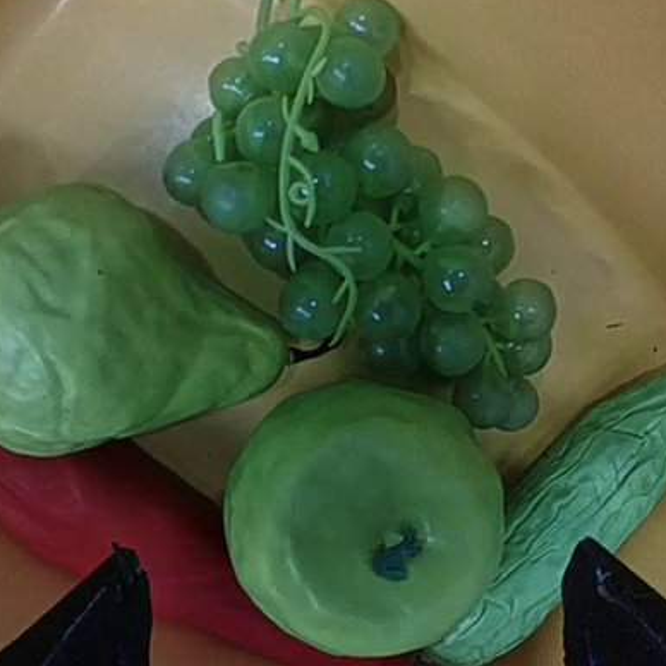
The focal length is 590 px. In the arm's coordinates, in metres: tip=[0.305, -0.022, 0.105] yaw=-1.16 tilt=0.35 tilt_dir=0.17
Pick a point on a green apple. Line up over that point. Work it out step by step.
Green apple: at (361, 515)
Where the gripper would land: (344, 514)
Offset right in the picture ≈ 0.004 m
Offset up in the picture ≈ -0.001 m
Picture right, in the arm's axes = (cos(yaw), sin(yaw)) = (cos(-1.16), sin(-1.16)) = (0.399, -0.917)
Picture up, in the arm's axes = (-sin(yaw), cos(yaw)) = (0.917, 0.399)
Move = offset right · picture right + offset up · picture up = 0.004 · (0.399, -0.917) + (-0.001) · (0.917, 0.399) = (0.001, -0.004) m
Target = tip + move = (0.305, -0.022) + (0.001, -0.004) = (0.306, -0.026) m
Length of the move = √(0.001² + (-0.004)²) = 0.004 m
Lined up before the move (within 0.02 m)? 0.004 < 0.02, so yes
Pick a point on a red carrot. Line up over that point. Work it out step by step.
Red carrot: at (66, 514)
Where the gripper would land: (344, 514)
Offset right in the picture ≈ -0.075 m
Offset up in the picture ≈ -0.014 m
Picture right, in the arm's axes = (cos(yaw), sin(yaw)) = (cos(-1.16), sin(-1.16)) = (0.399, -0.917)
Picture up, in the arm's axes = (-sin(yaw), cos(yaw)) = (0.917, 0.399)
Move = offset right · picture right + offset up · picture up = -0.075 · (0.399, -0.917) + (-0.014) · (0.917, 0.399) = (-0.043, 0.063) m
Target = tip + move = (0.305, -0.022) + (-0.043, 0.063) = (0.262, 0.041) m
Length of the move = √((-0.043)² + 0.063²) = 0.076 m
Lined up before the move (within 0.02 m)? 0.076 ≥ 0.02, so no
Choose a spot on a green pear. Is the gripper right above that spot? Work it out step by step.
Green pear: at (84, 321)
Where the gripper would land: (344, 514)
Offset right in the picture ≈ -0.052 m
Offset up in the picture ≈ 0.043 m
Picture right, in the arm's axes = (cos(yaw), sin(yaw)) = (cos(-1.16), sin(-1.16)) = (0.399, -0.917)
Picture up, in the arm's axes = (-sin(yaw), cos(yaw)) = (0.917, 0.399)
Move = offset right · picture right + offset up · picture up = -0.052 · (0.399, -0.917) + 0.043 · (0.917, 0.399) = (0.019, 0.065) m
Target = tip + move = (0.305, -0.022) + (0.019, 0.065) = (0.324, 0.043) m
Length of the move = √(0.019² + 0.065²) = 0.068 m
Lined up (within 0.02 m)? 0.068 ≥ 0.02, so no
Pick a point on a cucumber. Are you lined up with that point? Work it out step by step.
Cucumber: at (596, 479)
Where the gripper would land: (344, 514)
Offset right in the picture ≈ 0.079 m
Offset up in the picture ≈ -0.017 m, ignoring height (the point only appears above the landing spot because of the viewpoint)
Picture right, in the arm's axes = (cos(yaw), sin(yaw)) = (cos(-1.16), sin(-1.16)) = (0.399, -0.917)
Picture up, in the arm's axes = (-sin(yaw), cos(yaw)) = (0.917, 0.399)
Move = offset right · picture right + offset up · picture up = 0.079 · (0.399, -0.917) + (-0.017) · (0.917, 0.399) = (0.016, -0.079) m
Target = tip + move = (0.305, -0.022) + (0.016, -0.079) = (0.321, -0.101) m
Length of the move = √(0.016² + (-0.079)²) = 0.081 m
Lined up (within 0.02 m)? 0.081 ≥ 0.02, so no
